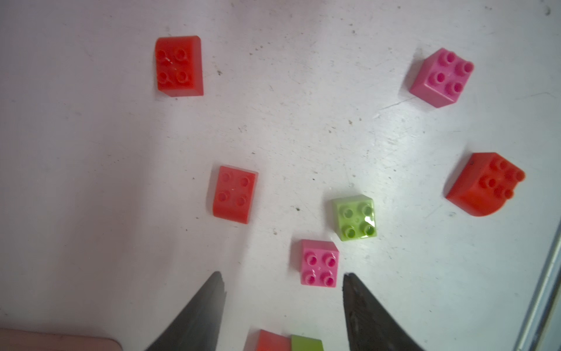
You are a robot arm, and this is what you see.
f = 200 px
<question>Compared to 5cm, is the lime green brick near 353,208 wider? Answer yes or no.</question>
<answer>No.</answer>
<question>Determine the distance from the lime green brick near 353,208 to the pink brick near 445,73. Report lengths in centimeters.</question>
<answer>Just about 12.4cm.</answer>
